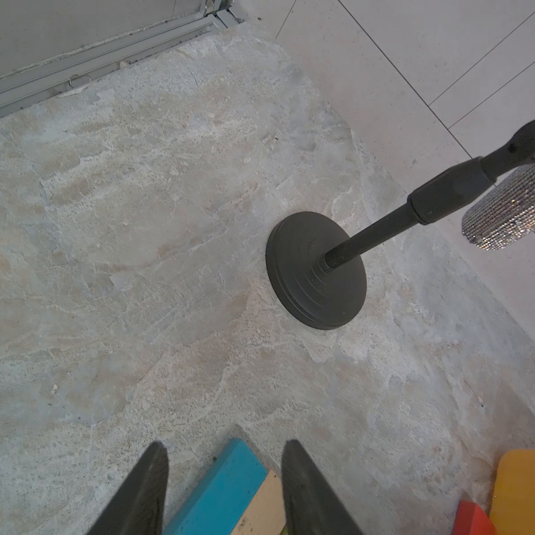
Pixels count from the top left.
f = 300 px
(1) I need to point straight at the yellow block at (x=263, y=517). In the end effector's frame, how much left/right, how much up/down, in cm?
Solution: right 2.4 cm, then down 12.7 cm
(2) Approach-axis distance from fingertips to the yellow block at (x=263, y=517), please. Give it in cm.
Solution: 4.5 cm
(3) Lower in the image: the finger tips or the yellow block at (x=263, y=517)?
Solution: the yellow block at (x=263, y=517)
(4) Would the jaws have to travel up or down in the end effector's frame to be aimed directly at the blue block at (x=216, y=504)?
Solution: down
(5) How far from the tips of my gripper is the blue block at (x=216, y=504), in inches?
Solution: 4.7 in
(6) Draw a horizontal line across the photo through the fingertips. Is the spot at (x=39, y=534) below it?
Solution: yes
